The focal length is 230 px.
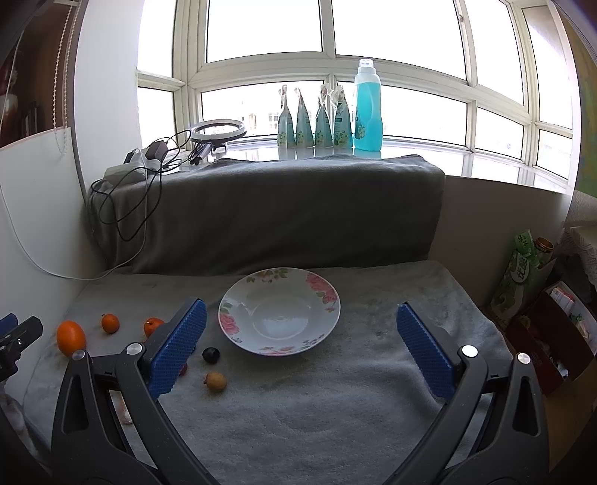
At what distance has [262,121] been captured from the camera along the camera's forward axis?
1.047 m

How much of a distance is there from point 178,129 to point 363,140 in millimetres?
882

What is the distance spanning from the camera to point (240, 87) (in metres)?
0.954

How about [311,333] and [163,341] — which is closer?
[163,341]

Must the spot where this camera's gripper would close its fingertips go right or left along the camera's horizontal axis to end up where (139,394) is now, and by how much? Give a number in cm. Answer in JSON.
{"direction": "left", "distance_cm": 4.7}

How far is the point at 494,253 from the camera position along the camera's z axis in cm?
47.5

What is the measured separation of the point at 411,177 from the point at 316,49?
36.60 inches

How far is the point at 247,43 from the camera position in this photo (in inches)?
32.36

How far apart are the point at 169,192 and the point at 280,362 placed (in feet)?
1.168

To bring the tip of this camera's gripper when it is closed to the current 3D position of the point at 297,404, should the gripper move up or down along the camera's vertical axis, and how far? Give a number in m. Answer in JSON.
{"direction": "down", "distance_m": 0.154}

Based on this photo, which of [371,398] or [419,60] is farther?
[419,60]

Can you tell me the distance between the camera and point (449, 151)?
3.399ft

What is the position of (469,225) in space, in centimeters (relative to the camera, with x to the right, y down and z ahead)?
(40.4, -2.3, 43.9)

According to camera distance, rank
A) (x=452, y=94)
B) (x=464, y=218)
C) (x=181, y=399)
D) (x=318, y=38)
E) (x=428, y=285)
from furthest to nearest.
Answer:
(x=452, y=94) > (x=318, y=38) > (x=464, y=218) > (x=428, y=285) > (x=181, y=399)

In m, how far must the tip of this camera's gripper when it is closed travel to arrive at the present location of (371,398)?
0.186

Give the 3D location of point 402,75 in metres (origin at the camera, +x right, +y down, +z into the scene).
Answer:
(0.518, -0.812, 0.871)

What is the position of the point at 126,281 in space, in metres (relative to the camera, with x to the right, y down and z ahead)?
(-0.390, 0.103, 0.402)

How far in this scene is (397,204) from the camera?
0.404 m

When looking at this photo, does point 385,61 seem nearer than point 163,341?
No

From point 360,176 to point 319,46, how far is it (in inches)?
36.76

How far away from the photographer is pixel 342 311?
0.341 metres

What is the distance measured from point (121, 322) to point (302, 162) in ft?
1.504

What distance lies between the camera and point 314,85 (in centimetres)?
95.4

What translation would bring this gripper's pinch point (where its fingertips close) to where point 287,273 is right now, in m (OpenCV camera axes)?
(-0.022, 0.028, 0.264)

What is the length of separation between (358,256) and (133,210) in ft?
1.592

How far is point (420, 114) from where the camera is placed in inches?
39.80

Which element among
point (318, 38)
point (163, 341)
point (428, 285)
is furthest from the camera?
point (318, 38)
